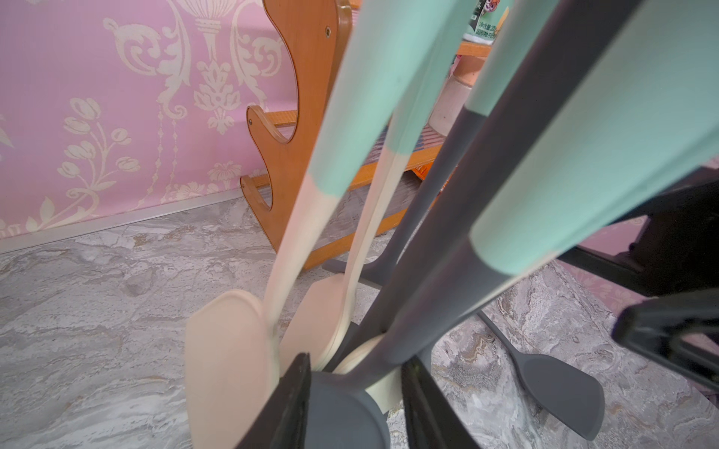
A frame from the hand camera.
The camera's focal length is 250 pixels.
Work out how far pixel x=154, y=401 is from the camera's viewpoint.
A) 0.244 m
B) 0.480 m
A
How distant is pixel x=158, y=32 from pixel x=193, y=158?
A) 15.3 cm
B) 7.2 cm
A
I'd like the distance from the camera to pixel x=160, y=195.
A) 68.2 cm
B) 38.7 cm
B
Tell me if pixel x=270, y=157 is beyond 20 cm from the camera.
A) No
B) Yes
B
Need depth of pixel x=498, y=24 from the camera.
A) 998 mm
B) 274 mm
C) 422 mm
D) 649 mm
B
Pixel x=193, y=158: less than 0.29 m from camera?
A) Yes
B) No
B
